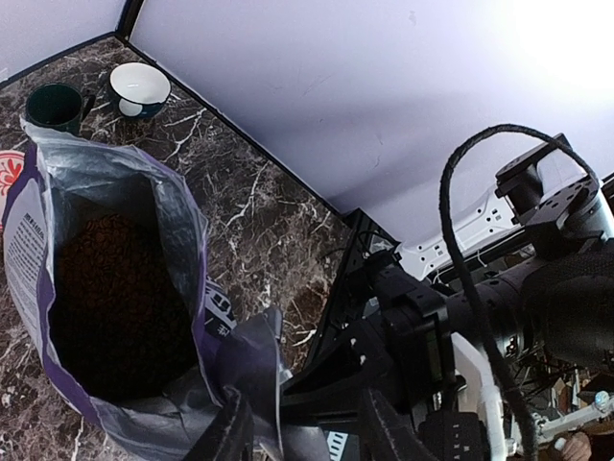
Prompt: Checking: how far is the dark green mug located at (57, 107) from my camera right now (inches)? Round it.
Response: I'd say 15 in.

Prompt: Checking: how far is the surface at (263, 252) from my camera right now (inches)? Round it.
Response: I'd say 22 in.

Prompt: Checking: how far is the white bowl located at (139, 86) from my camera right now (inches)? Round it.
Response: I'd say 19 in.

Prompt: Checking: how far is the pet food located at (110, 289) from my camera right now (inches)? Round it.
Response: I'd say 10 in.

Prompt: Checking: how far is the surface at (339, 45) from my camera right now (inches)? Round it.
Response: I'd say 21 in.

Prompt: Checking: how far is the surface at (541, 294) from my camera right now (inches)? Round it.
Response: I'd say 6 in.

